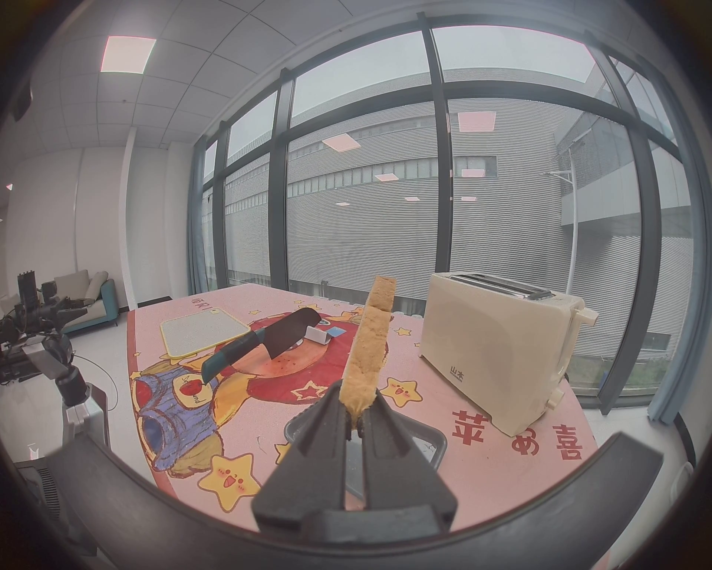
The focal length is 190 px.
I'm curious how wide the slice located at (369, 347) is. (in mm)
16 mm
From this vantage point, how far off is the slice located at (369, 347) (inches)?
3.3 in
